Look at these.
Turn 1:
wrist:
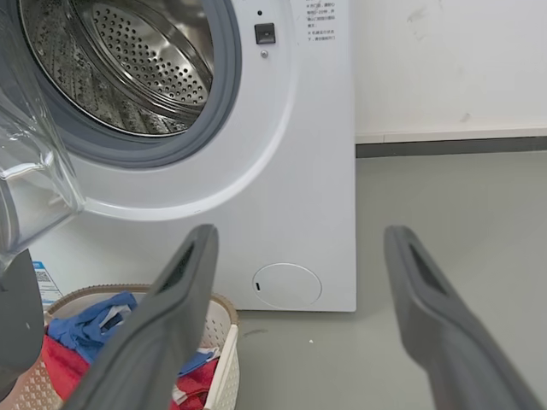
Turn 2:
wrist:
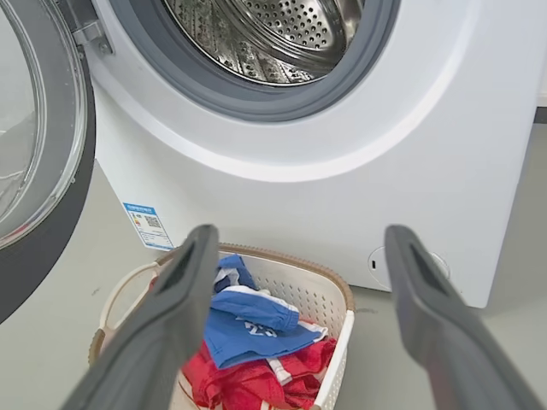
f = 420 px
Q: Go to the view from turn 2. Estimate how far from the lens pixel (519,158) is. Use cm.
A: 42.4 cm
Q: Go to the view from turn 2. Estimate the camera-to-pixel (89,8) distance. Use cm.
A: 52.6 cm
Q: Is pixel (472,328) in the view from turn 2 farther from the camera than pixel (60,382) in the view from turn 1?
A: No
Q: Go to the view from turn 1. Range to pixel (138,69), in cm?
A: 91.6 cm
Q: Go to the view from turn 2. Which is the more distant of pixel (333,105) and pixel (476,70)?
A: Pixel (333,105)
